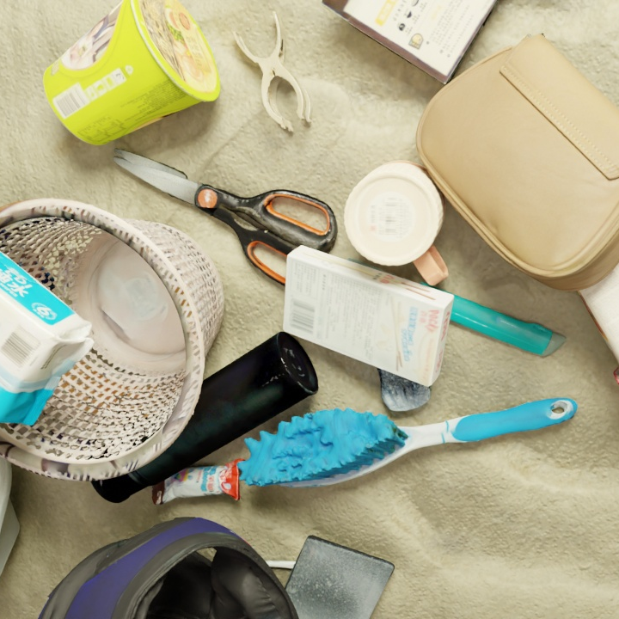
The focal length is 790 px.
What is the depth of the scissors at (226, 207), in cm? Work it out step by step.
Opposite edges: (114, 150), (284, 276)
Real span across the line of sight ≈ 20.1 cm
Span in the image = √((284 − 114)² + (276 − 150)²) = 212 px
Depth = focal length × real span ÷ span in the image = 790 × 20.1 ÷ 212 = 74.9 cm
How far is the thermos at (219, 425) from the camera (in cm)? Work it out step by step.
Opposite edges: (91, 482), (309, 356)
Real span across the line of sight ≈ 24.7 cm
Span in the image = √((309 − 91)² + (482 − 356)²) = 252 px
Depth = focal length × real span ÷ span in the image = 790 × 24.7 ÷ 252 = 77.4 cm
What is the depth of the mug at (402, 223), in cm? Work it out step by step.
Opposite edges: (382, 164), (436, 284)
Real span across the line of sight ≈ 11.5 cm
Span in the image = √((436 − 382)² + (284 − 164)²) = 132 px
Depth = focal length × real span ÷ span in the image = 790 × 11.5 ÷ 132 = 68.8 cm
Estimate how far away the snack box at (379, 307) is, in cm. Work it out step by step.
Opposite edges: (284, 287), (446, 340)
Real span across the line of sight ≈ 15.4 cm
Span in the image = √((446 − 284)² + (340 − 287)²) = 170 px
Depth = focal length × real span ÷ span in the image = 790 × 15.4 ÷ 170 = 71.6 cm
